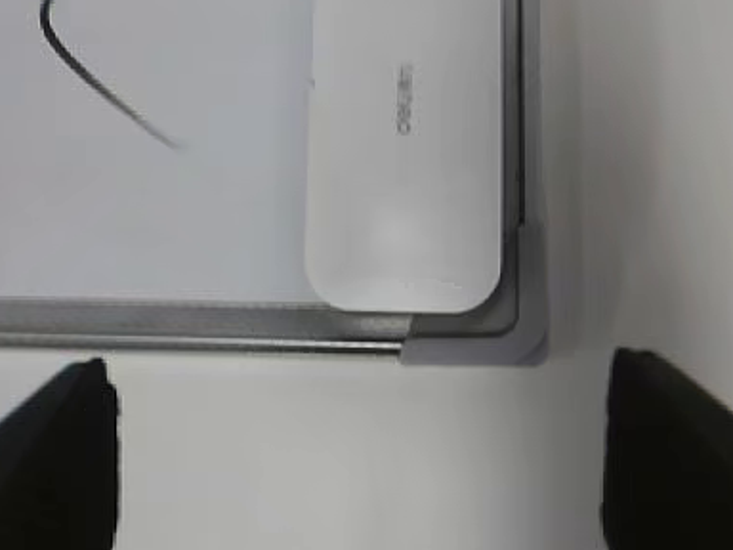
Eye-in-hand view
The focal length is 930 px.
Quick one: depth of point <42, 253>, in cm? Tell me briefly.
Roughly 32.0 cm.
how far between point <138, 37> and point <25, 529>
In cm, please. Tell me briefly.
About 26.3 cm apart.
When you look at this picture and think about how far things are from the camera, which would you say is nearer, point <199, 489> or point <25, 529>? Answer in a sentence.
Pretty sure it's point <25, 529>.
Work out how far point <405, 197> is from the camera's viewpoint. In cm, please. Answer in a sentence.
It's 28.8 cm away.
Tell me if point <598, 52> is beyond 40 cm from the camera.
no
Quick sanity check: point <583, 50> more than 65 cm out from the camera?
no
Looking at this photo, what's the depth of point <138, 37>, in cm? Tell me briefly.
32.8 cm or so.
